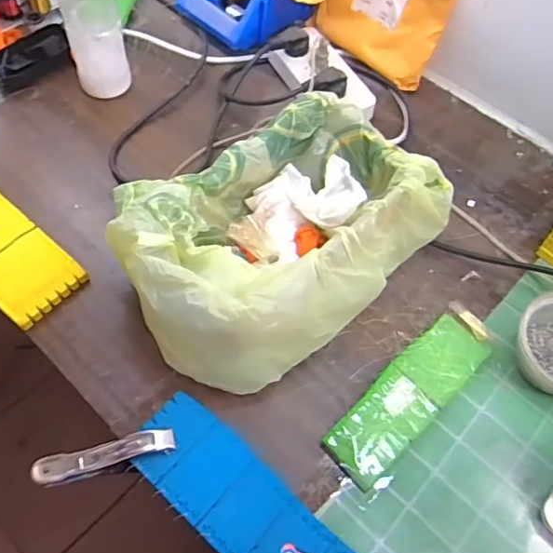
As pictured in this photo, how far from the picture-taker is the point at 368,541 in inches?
17.24

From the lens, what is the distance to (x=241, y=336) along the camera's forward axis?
425mm

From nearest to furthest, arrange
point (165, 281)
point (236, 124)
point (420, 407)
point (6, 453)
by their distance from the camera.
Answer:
point (165, 281), point (420, 407), point (236, 124), point (6, 453)

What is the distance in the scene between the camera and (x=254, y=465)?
0.436m

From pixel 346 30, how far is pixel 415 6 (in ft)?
0.335

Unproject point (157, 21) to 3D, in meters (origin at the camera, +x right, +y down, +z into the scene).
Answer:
(-0.163, -0.350, 0.735)

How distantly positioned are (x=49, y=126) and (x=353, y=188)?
37.9 centimetres

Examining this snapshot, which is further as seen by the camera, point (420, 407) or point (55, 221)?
point (55, 221)

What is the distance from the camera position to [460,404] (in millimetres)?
494

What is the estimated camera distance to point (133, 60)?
2.271ft

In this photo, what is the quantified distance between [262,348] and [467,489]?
210mm

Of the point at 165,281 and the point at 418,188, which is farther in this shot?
the point at 418,188

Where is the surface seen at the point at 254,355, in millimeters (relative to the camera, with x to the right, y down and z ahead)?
(-18, 64, 444)

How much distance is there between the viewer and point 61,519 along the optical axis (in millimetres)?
997

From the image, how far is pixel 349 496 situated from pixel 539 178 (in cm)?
43.2

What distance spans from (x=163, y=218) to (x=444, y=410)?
29.5 centimetres

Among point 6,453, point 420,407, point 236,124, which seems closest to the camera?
point 420,407

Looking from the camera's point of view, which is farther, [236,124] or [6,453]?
[6,453]

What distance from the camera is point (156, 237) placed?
1.434ft

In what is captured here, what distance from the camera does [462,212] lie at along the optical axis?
605mm

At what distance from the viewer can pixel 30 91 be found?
25.98 inches

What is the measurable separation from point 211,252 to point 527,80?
440mm

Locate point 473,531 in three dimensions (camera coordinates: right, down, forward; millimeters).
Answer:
(159, 206, 445)
